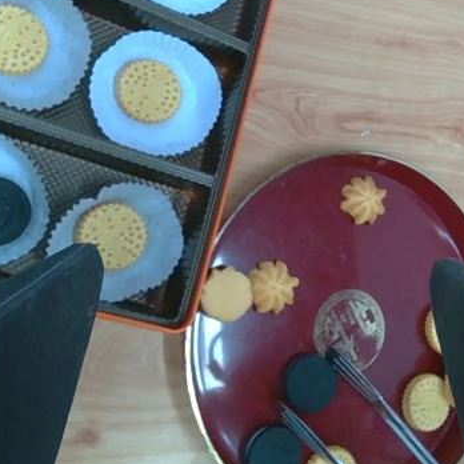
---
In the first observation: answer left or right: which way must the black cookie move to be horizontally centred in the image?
Left.

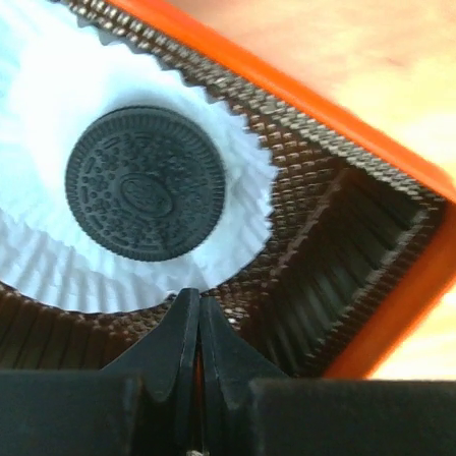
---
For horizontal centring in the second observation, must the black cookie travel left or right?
Right.

